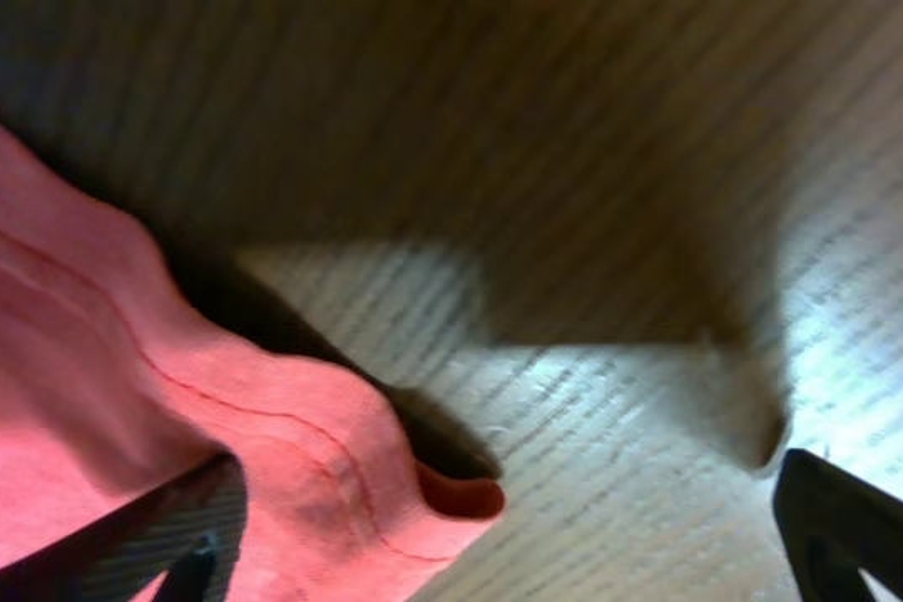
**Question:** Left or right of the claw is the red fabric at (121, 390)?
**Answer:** left

